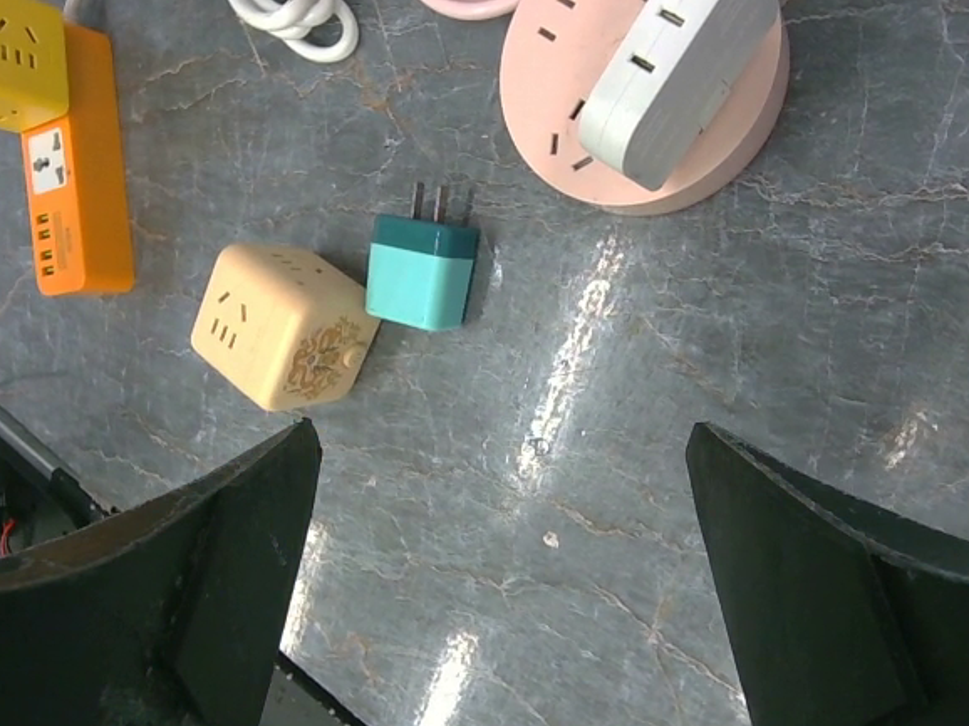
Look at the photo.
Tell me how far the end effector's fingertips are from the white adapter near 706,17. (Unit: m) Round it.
About 0.12 m.
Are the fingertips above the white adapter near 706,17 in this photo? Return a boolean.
False.
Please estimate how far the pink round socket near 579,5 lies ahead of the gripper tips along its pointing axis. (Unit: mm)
Roughly 164 mm ahead of the tips.
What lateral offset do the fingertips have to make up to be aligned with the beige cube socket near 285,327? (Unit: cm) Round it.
Close to 9 cm to the left.
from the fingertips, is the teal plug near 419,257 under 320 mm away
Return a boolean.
True
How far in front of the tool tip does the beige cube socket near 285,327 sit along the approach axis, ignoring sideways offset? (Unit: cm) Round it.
Roughly 10 cm.
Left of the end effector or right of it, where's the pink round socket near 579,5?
Right, that's it.
